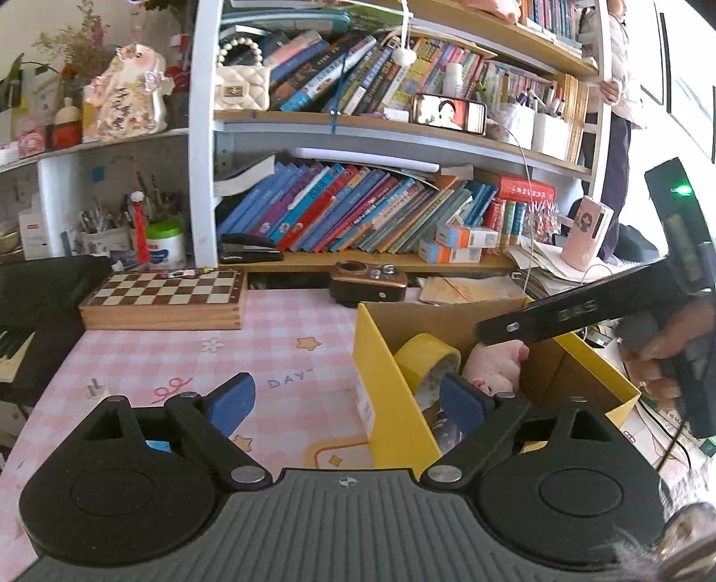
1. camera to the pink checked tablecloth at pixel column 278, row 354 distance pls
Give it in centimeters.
45.5
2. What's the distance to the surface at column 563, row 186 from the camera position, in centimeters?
89.9
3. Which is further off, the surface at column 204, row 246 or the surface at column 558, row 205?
surface at column 558, row 205
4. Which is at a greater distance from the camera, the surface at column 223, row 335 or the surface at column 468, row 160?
surface at column 468, row 160
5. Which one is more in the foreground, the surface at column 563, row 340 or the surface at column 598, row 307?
surface at column 598, row 307
